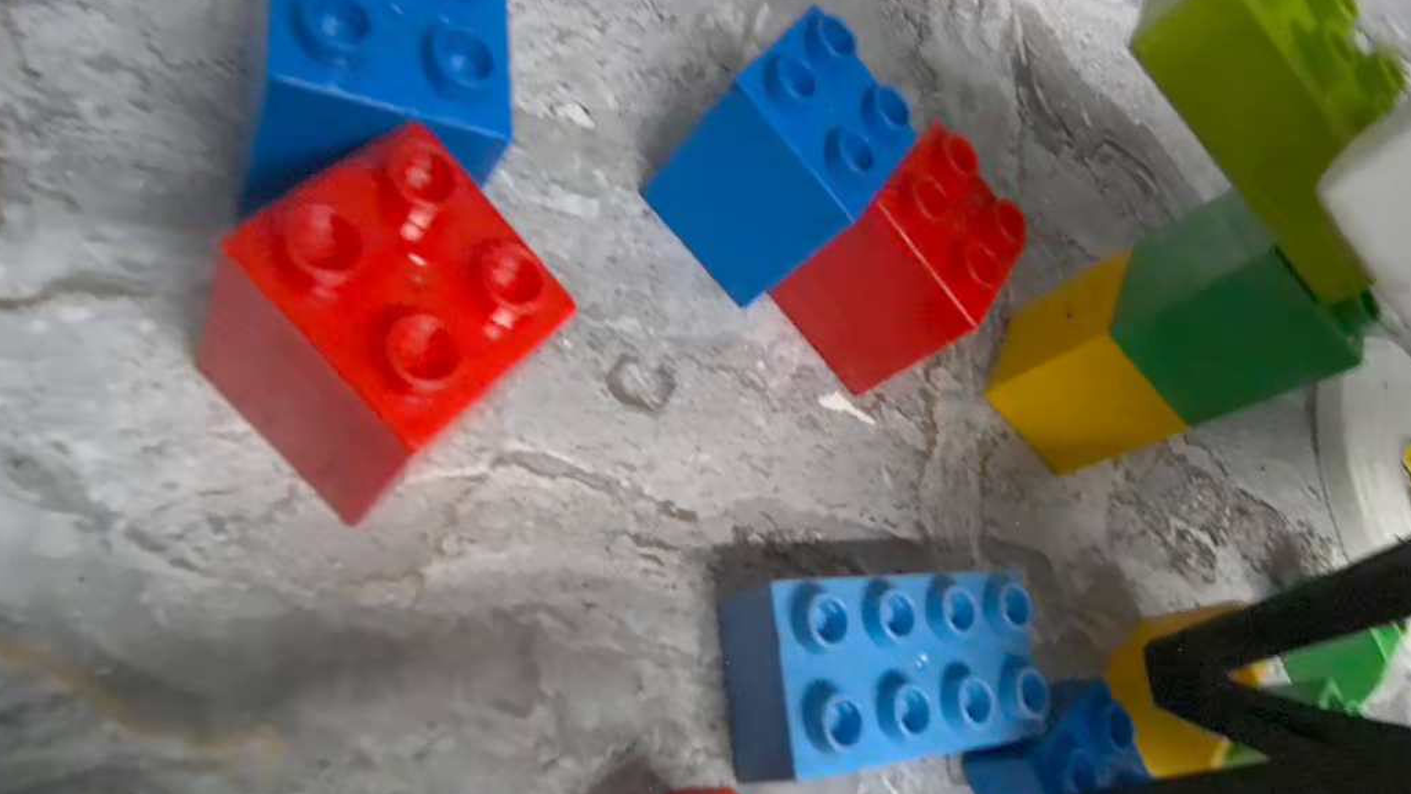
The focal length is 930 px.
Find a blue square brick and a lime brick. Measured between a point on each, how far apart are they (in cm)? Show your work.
Blue square brick: pixel (769, 180), depth ≈ 17.1 cm
Lime brick: pixel (1248, 47), depth ≈ 15.5 cm
Offset across the image ≈ 8.2 cm
Depth offset = 17.1 - 15.5 = 1.6 cm
Distance = √(offset across the image² + depth offset²) = √(8.2² + 1.6²) = 8.4 cm
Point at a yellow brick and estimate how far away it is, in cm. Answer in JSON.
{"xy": [1073, 392], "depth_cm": 22.3}
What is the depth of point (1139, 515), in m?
0.261
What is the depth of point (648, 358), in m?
0.181
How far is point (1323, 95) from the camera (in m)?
0.157
